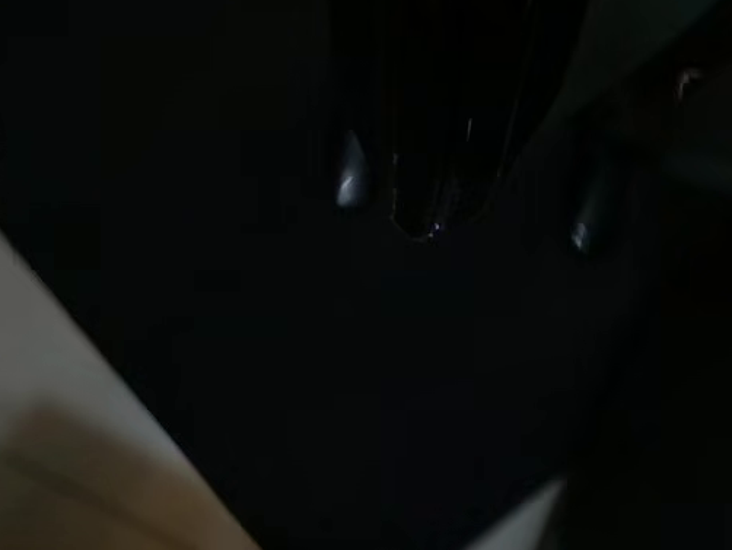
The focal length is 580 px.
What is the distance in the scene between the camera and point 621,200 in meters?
0.628

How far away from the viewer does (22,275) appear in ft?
1.963

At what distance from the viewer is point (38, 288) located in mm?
598

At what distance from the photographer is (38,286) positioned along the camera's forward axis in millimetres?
598

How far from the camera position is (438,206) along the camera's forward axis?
7.4 cm

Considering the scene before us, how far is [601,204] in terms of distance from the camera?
630 millimetres

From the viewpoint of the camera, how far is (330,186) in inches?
23.47

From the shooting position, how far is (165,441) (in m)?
0.613

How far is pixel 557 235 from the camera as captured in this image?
62.1 centimetres
